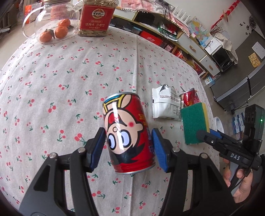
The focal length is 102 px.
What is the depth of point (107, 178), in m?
0.12
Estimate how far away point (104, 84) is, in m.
0.18
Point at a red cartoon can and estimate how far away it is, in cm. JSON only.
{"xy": [127, 131], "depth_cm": 9.6}
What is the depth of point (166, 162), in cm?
6.7
